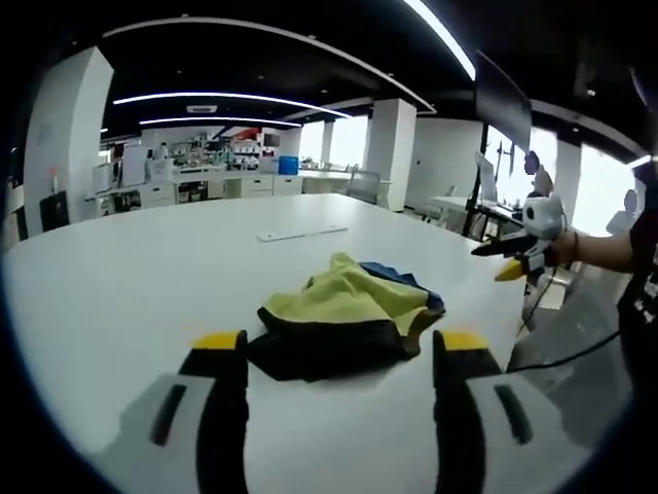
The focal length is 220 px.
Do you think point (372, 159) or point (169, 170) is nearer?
point (169, 170)

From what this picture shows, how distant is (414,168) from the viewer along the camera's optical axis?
5202 mm

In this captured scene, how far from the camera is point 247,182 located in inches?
87.59

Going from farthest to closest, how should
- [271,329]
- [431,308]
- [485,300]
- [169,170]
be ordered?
[169,170] → [485,300] → [431,308] → [271,329]

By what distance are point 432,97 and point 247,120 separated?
5.19 m

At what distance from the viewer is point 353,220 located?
32.46 inches

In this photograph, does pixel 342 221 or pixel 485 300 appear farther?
pixel 342 221

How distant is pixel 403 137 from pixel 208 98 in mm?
4915

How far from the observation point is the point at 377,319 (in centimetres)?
25.0

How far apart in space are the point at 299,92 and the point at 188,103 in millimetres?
3032

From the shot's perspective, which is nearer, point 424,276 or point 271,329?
point 271,329

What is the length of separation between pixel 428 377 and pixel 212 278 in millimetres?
384

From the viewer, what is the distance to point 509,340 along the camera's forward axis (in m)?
0.26

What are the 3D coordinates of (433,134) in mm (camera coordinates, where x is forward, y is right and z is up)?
(4678, 2441, 2757)

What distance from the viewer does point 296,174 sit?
2.76 m

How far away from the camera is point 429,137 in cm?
477.3

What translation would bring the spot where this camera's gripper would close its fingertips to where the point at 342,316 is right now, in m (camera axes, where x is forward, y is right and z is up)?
(0.127, 0.009, -0.039)

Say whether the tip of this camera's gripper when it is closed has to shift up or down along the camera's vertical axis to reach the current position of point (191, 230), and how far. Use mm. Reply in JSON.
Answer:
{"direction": "up", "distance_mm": 88}

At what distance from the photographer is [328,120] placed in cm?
586.9

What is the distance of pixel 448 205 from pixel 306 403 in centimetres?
253.4

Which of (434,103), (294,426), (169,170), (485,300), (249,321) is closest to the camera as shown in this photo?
(294,426)

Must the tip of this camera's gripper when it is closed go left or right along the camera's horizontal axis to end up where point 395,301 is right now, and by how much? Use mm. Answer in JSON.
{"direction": "right", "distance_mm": 89}

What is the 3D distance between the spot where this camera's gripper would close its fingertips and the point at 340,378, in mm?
131

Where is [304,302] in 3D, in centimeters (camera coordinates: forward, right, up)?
(27.0, -4.2, -7.7)

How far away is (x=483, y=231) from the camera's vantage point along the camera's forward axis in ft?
5.97

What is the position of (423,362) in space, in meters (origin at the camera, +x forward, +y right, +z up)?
(0.232, 0.109, -0.154)

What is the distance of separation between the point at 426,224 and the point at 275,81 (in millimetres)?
4401
